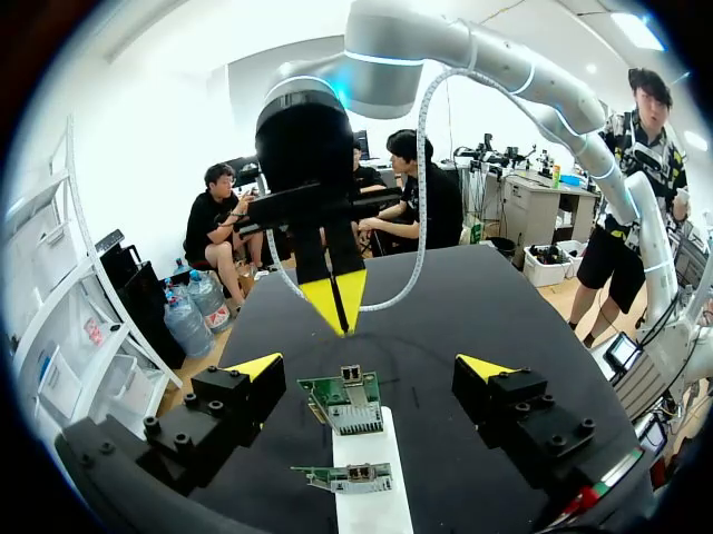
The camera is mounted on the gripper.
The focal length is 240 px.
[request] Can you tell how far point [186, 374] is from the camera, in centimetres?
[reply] 112.9 centimetres
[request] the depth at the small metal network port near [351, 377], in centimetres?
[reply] 17.1 centimetres
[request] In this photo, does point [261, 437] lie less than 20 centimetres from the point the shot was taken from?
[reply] no
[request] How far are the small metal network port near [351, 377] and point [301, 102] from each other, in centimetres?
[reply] 19.5 centimetres
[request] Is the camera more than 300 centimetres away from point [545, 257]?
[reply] no
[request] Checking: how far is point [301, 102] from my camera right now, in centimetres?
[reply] 10.8 centimetres
